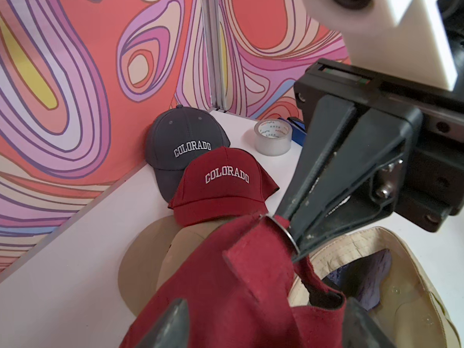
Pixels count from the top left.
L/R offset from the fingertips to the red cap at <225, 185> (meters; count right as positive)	-0.06
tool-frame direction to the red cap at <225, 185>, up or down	down
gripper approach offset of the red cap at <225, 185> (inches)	13
